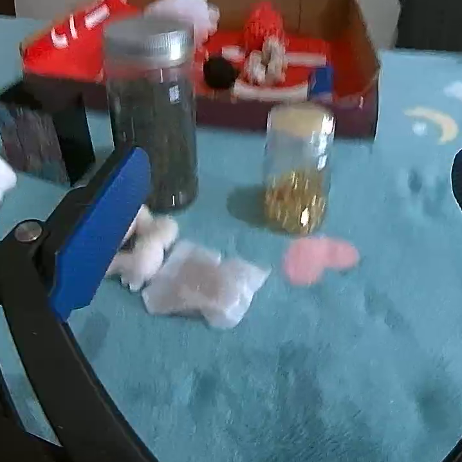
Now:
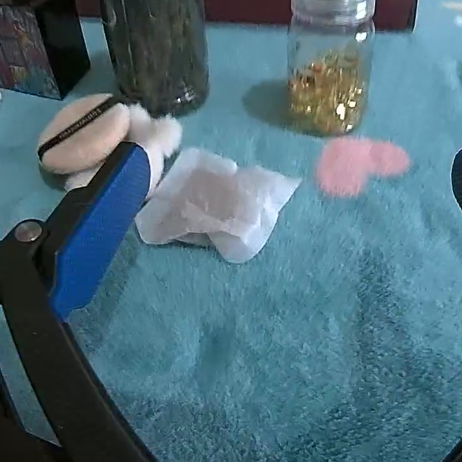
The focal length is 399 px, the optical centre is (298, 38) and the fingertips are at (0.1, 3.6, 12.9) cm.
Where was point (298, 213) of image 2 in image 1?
[268, 295]
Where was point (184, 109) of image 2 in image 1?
[179, 208]
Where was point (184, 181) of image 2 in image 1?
[179, 267]
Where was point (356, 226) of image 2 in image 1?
[312, 306]
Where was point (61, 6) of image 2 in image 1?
[73, 108]
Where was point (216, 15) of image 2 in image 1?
[204, 121]
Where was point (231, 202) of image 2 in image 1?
[217, 285]
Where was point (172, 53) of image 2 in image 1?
[170, 165]
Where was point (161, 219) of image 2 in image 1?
[162, 297]
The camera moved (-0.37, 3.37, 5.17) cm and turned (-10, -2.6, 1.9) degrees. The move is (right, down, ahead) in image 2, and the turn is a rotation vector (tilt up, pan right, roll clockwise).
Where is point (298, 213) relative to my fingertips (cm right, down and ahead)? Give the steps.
Same point in image 1: (268, 295)
Lens distortion: too large to triangulate
Estimated depth ≈ 16.1 cm
Right of the camera ≈ 0.0 cm
Down from the camera ≈ 7.6 cm
From the fingertips = (right, down, depth) - fingertips = (0.0, 7.6, 16.1) - (0.1, 3.6, 12.9) = (-0.1, 4.0, 3.2) cm
Would closing now pinch that exact spot? no
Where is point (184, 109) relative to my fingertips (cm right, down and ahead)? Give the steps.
Same point in image 1: (179, 208)
Lens distortion: too large to triangulate
Estimated depth ≈ 21.6 cm
Right of the camera ≈ -6.4 cm
Down from the camera ≈ 4.0 cm
From the fingertips = (right, down, depth) - fingertips = (-6.4, 4.0, 21.6) - (0.1, 3.6, 12.9) = (-6.5, 0.4, 8.7) cm
Would closing now pinch that exact spot? no
